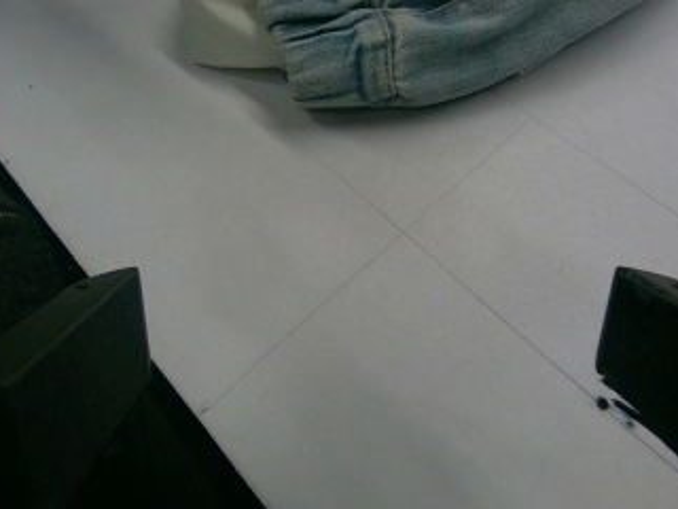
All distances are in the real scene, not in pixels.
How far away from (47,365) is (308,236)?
14.1cm

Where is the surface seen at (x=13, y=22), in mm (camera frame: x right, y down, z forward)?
(-183, -130, 252)

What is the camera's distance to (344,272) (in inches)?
7.51

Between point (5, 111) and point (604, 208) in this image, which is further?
point (5, 111)

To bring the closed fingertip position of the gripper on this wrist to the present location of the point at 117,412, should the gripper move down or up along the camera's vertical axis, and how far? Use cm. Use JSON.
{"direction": "down", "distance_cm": 2.1}

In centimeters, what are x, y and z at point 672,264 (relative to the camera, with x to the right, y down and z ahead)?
(13.8, 0.4, 19.3)

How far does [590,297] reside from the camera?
0.187 metres

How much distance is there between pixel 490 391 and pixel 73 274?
17.4 cm

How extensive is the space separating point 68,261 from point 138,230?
0.032m

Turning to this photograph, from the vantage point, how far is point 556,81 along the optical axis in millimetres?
236

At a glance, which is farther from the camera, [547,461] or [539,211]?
[539,211]

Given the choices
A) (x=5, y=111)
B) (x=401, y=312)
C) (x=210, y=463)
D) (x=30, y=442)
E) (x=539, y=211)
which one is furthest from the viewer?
(x=5, y=111)

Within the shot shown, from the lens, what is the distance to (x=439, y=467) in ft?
0.524

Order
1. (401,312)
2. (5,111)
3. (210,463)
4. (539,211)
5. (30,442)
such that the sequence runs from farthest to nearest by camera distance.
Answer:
(5,111), (539,211), (401,312), (210,463), (30,442)

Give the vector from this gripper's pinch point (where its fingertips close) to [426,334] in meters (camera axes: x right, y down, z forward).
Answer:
(0.028, 0.024, 0.067)

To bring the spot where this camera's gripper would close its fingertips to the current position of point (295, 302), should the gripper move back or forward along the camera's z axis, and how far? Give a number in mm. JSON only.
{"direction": "forward", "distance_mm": 73}

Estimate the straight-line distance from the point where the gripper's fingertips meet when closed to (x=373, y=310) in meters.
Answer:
0.073

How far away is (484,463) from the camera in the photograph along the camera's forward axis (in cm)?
16.0

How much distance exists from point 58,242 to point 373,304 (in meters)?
0.139

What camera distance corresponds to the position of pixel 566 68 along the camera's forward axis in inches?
9.43

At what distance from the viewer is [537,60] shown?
22.1 cm

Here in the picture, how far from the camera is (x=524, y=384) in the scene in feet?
0.564

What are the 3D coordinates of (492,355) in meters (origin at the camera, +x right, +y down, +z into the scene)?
(0.058, 0.038, 0.177)

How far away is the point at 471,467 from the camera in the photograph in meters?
0.160

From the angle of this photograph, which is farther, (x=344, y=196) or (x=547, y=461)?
(x=344, y=196)

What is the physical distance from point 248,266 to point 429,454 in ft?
0.327

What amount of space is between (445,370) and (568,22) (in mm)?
171
